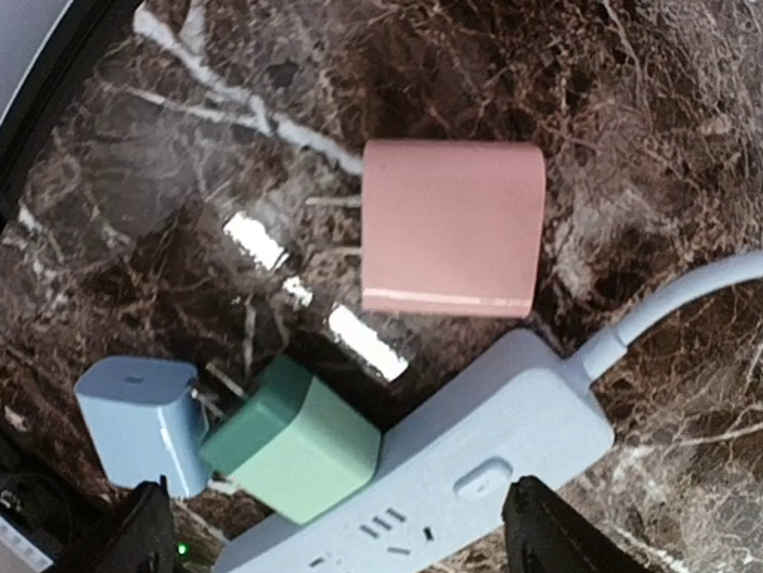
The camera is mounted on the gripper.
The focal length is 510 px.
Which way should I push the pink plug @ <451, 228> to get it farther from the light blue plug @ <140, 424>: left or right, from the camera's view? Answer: Right
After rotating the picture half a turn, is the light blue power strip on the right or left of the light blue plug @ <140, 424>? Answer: Left
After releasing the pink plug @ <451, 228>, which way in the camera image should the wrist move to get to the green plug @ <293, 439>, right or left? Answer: Left
